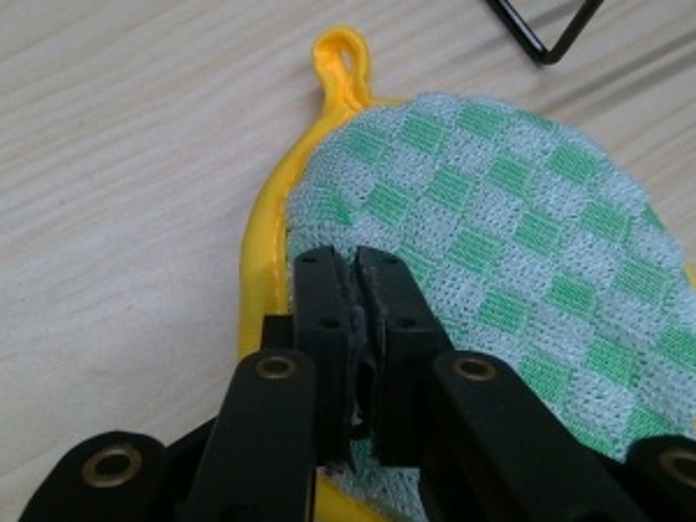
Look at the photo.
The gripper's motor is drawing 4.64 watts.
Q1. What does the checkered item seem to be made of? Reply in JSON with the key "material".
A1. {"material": "fabric"}

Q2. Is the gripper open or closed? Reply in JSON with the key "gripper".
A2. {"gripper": "closed"}

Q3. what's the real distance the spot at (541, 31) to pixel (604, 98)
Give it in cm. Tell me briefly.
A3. approx 3.1 cm

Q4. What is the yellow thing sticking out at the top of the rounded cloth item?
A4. A hanging loop

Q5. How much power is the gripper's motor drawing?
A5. The gripper's motor is drawing 4.64 watts.

